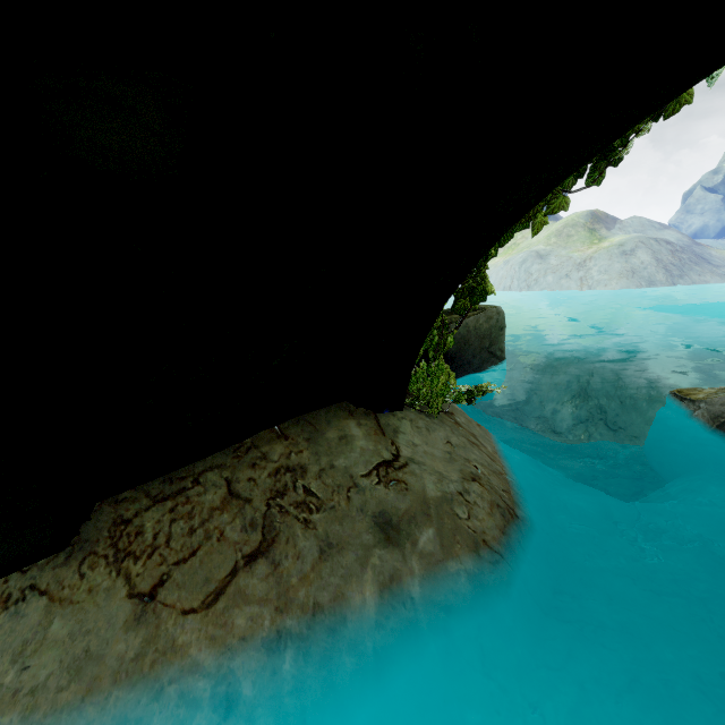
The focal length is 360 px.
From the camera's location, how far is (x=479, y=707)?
255 centimetres

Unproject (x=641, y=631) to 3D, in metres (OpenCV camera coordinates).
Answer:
(2.30, 2.22, 2.99)

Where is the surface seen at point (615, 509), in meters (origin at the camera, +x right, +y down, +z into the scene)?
(3.11, 1.80, 4.45)

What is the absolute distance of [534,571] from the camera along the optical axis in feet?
11.2

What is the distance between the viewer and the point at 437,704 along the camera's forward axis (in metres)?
2.52

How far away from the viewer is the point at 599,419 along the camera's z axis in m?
22.8

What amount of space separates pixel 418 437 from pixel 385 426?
0.42m

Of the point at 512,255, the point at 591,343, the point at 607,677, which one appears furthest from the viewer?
the point at 512,255

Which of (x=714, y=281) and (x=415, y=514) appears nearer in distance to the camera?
(x=415, y=514)

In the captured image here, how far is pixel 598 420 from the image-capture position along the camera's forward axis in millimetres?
22781

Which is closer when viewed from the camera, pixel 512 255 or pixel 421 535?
pixel 421 535

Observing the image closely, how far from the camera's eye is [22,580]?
8.92ft

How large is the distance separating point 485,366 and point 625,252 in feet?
108

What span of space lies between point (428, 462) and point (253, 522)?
1.85 metres

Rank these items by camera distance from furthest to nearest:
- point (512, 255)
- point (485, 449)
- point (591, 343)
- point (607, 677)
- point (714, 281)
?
point (512, 255)
point (714, 281)
point (591, 343)
point (485, 449)
point (607, 677)

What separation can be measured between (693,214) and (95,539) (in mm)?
76237

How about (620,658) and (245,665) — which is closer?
(245,665)

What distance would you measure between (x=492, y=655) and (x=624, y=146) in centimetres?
371

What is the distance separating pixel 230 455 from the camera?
361 cm

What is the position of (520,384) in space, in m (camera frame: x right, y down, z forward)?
(11.67, 1.63, 26.77)

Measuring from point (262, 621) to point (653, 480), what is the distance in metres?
7.96

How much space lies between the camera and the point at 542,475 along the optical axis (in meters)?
5.23

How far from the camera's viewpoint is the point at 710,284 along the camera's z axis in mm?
30031
